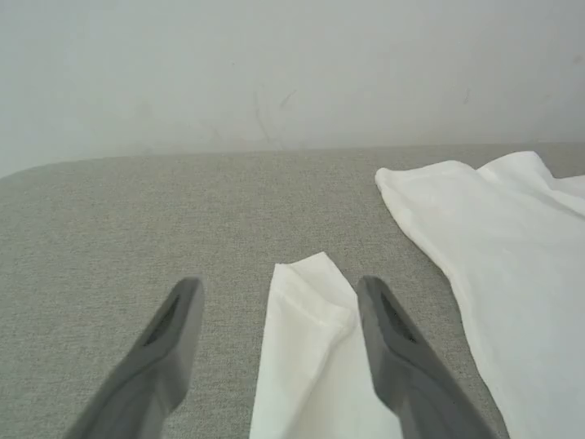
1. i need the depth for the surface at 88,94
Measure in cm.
about 49.0 cm
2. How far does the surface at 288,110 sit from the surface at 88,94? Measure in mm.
about 245 mm
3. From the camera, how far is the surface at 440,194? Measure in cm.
about 31.8 cm
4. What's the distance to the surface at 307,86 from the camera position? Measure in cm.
about 49.3 cm
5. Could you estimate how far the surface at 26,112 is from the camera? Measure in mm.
about 505 mm
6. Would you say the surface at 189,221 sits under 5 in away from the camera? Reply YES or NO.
NO
